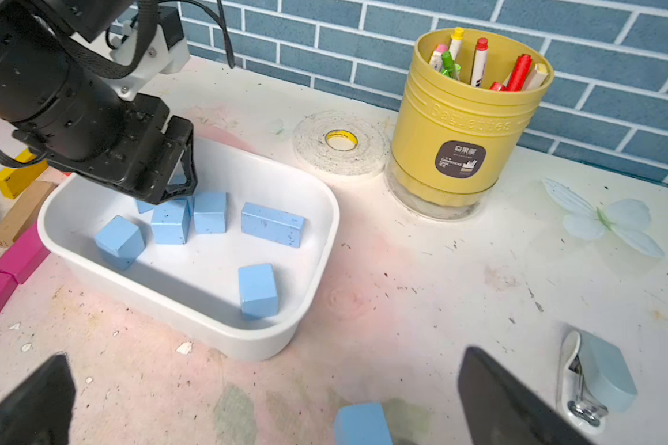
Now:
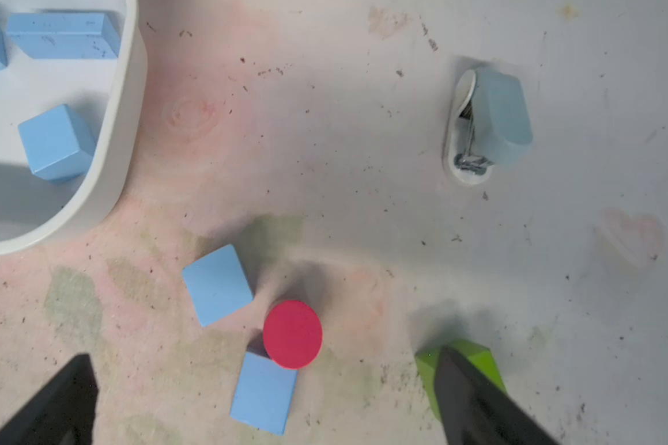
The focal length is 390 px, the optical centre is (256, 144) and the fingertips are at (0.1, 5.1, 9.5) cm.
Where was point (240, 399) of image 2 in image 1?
out of view
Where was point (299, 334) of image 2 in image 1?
out of view
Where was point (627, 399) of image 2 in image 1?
out of view
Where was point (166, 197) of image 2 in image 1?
[319, 357]
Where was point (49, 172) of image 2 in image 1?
[248, 305]
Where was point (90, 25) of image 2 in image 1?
[294, 221]
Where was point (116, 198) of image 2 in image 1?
[286, 343]
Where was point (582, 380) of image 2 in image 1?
out of view
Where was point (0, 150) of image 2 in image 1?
[207, 283]
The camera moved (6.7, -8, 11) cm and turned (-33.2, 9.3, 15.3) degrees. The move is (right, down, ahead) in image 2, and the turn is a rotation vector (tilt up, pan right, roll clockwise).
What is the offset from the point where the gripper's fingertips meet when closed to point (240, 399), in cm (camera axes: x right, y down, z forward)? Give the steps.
Same point in image 1: out of view, so can't triangulate
Estimated depth ≈ 20.1 cm
Right of the camera ≈ -0.8 cm
Down from the camera ≈ 12.3 cm
From the fingertips = (right, down, depth) - fingertips = (-0.8, 12.3, 20.1) - (0.1, 5.1, 9.5) = (-0.9, 7.2, 10.6) cm
Between the fingers? no
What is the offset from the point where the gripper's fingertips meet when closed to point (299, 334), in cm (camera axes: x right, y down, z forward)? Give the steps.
Same point in image 1: out of view, so can't triangulate
Estimated depth ≈ 19.5 cm
Right of the camera ≈ 2.2 cm
Down from the camera ≈ 8.8 cm
From the fingertips = (right, down, depth) - fingertips = (2.2, 8.8, 19.5) - (0.1, 5.1, 9.5) = (2.1, 3.7, 10.0) cm
Between the fingers? no
